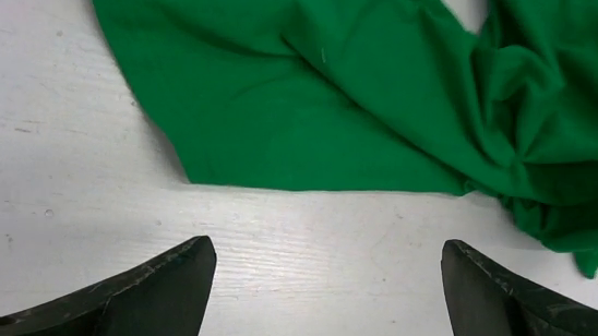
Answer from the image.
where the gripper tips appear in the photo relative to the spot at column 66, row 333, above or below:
Above.
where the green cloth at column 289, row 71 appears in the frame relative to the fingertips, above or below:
Above.
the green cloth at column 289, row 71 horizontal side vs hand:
Left.
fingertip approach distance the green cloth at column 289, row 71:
15.2 centimeters.
